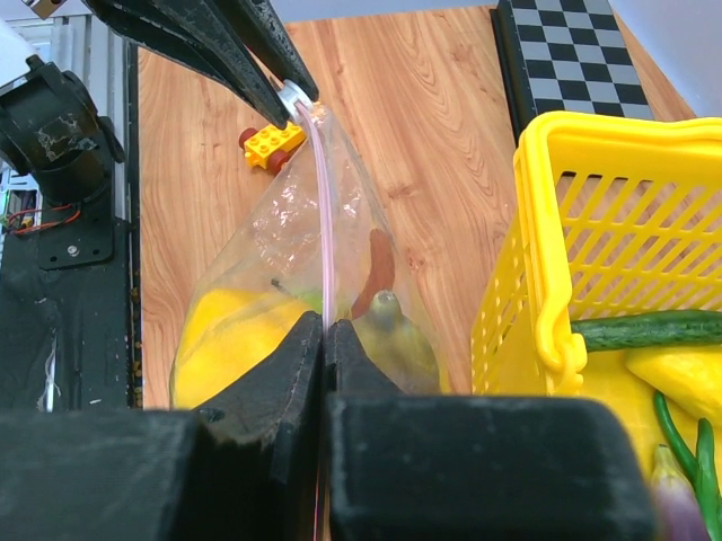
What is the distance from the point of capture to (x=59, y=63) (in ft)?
1.980

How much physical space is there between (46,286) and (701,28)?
2.753 ft

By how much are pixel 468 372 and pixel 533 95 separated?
0.351m

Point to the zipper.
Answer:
(322, 203)

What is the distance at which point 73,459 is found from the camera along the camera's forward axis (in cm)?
3.1

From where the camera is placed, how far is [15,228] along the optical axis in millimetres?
481

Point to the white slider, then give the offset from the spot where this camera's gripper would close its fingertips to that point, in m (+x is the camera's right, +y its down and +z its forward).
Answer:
(296, 100), offset (-0.013, -0.080, 0.028)

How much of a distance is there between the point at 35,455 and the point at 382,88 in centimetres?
64.7

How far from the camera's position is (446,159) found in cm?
57.5

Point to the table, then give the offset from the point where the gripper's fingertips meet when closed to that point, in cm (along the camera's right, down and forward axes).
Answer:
(415, 102), offset (8.0, -23.3, 46.9)

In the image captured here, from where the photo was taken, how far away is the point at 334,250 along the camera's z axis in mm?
151

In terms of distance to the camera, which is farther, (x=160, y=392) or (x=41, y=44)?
(x=41, y=44)

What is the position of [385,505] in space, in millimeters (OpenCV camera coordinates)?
(1, 15, 30)

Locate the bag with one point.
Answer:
(269, 241)

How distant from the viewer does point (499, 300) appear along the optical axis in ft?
1.148

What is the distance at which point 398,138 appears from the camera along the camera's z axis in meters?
0.586

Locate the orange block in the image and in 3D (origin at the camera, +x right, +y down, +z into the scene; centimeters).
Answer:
(273, 142), at (-9.7, -14.1, 53.1)

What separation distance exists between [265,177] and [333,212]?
1.328 ft

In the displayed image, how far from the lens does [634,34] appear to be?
2.409 feet

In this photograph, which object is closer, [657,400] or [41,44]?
[657,400]

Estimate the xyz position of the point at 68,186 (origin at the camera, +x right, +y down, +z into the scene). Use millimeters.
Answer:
(-287, -82, 462)

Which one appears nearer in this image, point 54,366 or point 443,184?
point 54,366
